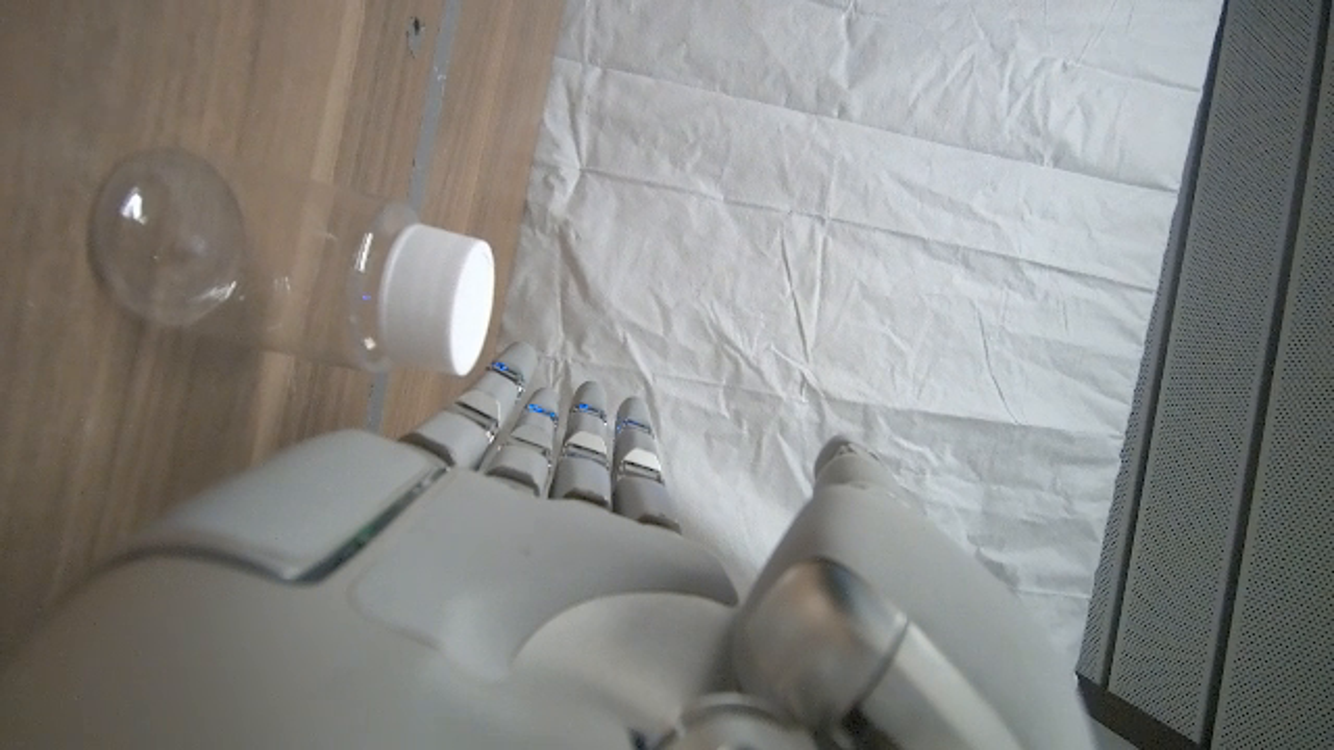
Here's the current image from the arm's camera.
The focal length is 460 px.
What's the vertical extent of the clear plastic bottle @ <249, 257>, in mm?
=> 79 mm
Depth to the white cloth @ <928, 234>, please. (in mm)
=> 572 mm
